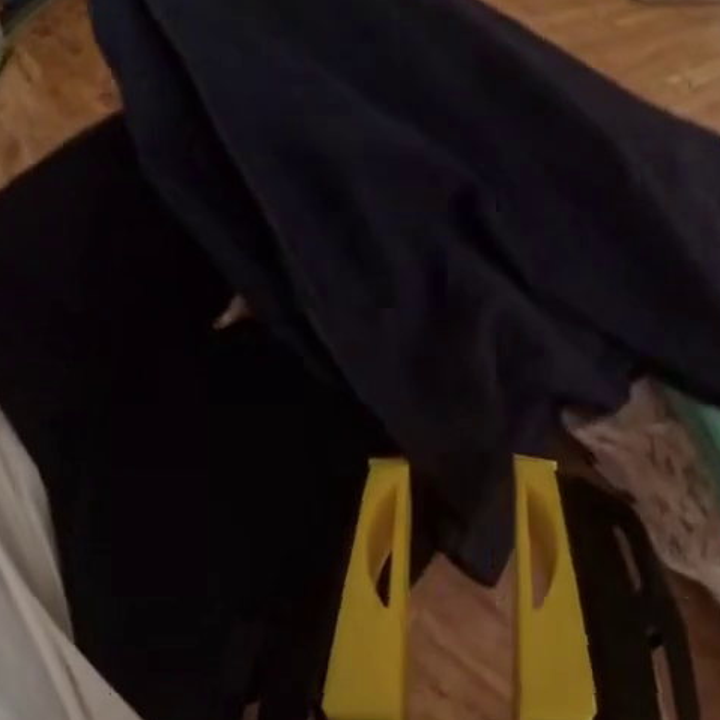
How far is the surface at (717, 520) away from the surface at (719, 719) in centimetres? Number only. -> 91.8
How far away does the surface at (556, 677) sit from the point where this was shot in centimetres? Number only. -> 4.8
What's the distance between the surface at (538, 689) and the surface at (696, 629) in centimetres? Number only. -> 106.0
